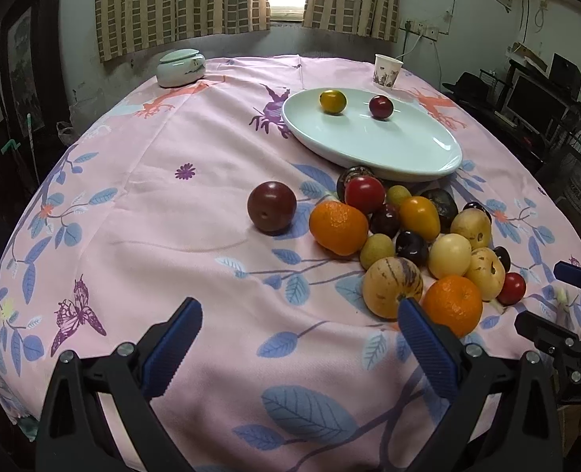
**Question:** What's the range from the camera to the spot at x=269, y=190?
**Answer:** 0.183 m

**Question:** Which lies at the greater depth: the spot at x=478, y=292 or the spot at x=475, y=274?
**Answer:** The spot at x=475, y=274

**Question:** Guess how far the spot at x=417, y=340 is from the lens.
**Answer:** 0.084 m

